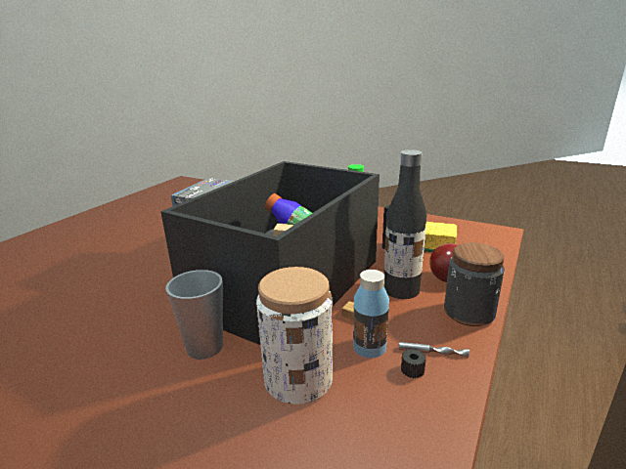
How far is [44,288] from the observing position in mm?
735

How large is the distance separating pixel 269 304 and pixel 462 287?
0.294 metres

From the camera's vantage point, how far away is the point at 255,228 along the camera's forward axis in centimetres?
77.1

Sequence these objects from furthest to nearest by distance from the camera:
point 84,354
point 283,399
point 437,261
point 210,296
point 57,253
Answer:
point 57,253, point 437,261, point 84,354, point 210,296, point 283,399

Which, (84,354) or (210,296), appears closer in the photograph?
(210,296)

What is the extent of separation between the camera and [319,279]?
0.466m

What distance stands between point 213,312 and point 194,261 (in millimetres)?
92

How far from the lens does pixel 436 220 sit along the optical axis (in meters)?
0.968

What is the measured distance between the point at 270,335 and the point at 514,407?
138.6 centimetres

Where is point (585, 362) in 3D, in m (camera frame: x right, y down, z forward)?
(1.090, 0.515, 1.691)

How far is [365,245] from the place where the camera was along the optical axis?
73.2 centimetres

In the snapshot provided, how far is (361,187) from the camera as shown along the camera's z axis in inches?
26.32

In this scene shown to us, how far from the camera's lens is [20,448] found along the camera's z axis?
0.441m

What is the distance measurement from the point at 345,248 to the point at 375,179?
5.34 inches

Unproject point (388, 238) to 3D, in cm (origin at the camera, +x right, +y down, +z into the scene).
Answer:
(11.7, 0.7, 65.3)

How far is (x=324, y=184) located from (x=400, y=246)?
0.211 m

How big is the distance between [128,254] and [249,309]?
0.406 metres

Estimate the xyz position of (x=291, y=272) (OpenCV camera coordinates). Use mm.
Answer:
(-24, 43, 484)

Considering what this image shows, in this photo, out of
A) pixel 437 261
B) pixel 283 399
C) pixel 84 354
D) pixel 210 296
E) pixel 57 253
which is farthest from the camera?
pixel 57 253

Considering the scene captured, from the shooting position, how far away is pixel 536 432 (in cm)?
140.1

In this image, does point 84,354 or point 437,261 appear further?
point 437,261

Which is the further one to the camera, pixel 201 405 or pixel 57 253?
pixel 57 253

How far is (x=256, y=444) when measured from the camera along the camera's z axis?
44.0 centimetres
